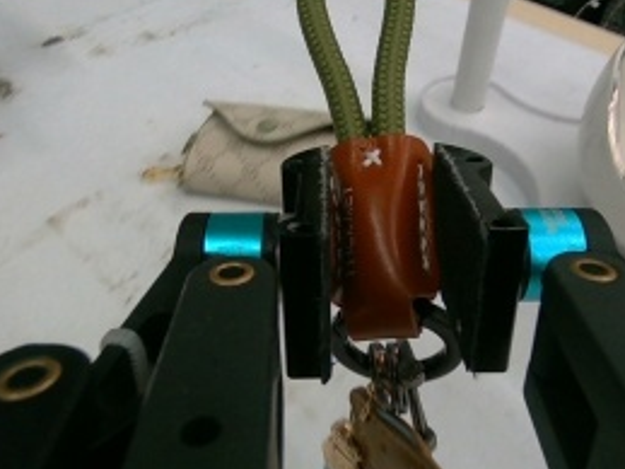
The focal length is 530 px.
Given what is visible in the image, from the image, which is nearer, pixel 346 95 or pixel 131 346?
pixel 131 346

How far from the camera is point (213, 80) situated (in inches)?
14.29

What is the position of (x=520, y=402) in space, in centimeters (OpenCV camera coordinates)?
(8.3, 6.7, 20.6)

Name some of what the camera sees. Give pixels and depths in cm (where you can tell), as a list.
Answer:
- keychain [382,230]: 10.5 cm
- pale tag [387,467]

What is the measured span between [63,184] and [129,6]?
218mm

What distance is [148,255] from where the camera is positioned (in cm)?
26.2

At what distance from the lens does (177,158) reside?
310 millimetres

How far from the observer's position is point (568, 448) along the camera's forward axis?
0.072 m

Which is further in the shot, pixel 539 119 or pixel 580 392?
pixel 539 119

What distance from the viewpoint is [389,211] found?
10.6 cm

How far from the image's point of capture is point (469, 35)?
285 mm

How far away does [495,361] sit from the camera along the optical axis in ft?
0.302

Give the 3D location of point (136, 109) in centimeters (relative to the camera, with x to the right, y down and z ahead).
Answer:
(-11.3, -8.1, 34.3)

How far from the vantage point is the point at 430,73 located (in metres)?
0.362

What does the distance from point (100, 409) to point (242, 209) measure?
22.1 cm

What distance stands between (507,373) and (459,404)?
1.01 inches

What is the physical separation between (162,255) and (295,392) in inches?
3.88

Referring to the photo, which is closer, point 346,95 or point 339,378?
point 346,95
